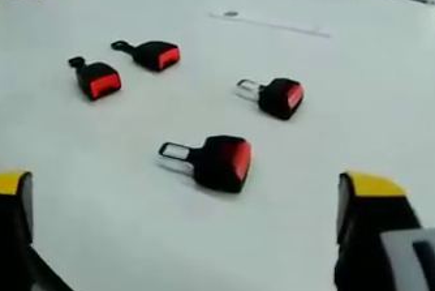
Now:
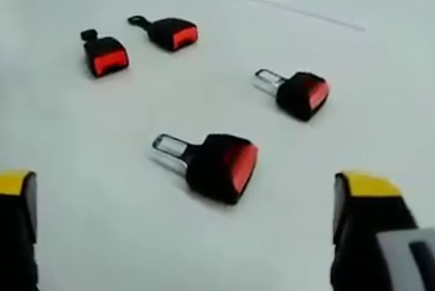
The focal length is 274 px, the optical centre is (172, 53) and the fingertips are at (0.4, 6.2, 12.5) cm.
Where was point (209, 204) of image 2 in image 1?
[215, 196]
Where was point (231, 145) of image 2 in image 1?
[228, 144]
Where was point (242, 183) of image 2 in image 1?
[243, 175]
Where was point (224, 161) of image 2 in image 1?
[225, 158]
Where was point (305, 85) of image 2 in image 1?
[282, 89]
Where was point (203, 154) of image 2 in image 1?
[205, 155]
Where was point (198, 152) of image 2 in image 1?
[200, 154]
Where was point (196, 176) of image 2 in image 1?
[202, 174]
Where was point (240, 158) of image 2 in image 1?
[238, 154]
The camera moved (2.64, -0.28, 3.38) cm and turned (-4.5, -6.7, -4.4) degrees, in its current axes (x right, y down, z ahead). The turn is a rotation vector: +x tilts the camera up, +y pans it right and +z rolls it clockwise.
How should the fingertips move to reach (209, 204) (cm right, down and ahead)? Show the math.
In image 1: (215, 196)
Lens distortion: large, but it mostly cancels out here
Without the rotation = (215, 196) rotated by (4.5, 6.7, 4.4) degrees = (236, 177)
Shift in x = 236 - 209 = 27 px
Pixels from centre = 236 - 172 = 64 px
Depth = (focal length * move right - pixels from centre * move ahead) / shift = (274 * 2.64 - 64 * 3.38) / 27 = (723.36 - 216.32) / 27 = 507.04 / 27 = 18.8 cm
Right of the camera ≈ 2.8 cm
Down from the camera ≈ 11.6 cm
From the fingertips = (right, down, depth) - fingertips = (2.8, 11.6, 18.8) - (0.4, 6.2, 12.5) = (2.4, 5.4, 6.3) cm
Is that point where the fingertips would close? no
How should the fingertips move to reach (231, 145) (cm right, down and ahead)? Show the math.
In image 1: (228, 144)
Lens distortion: small
Without the rotation = (228, 144) rotated by (4.5, 6.7, 4.4) degrees = (254, 128)
Shift in x = 254 - 231 = 23 px
Pixels from centre = 254 - 172 = 82 px
Depth = (focal length * move right - pixels from centre * move ahead) / shift = (274 * 2.64 - 82 * 3.38) / 23 = (723.36 - 277.16) / 23 = 446.2 / 23 = 19.4 cm
Right of the camera ≈ 4.4 cm
Down from the camera ≈ 6.9 cm
From the fingertips = (right, down, depth) - fingertips = (4.4, 6.9, 19.4) - (0.4, 6.2, 12.5) = (4.0, 0.7, 6.9) cm
Is that point where the fingertips would close? no
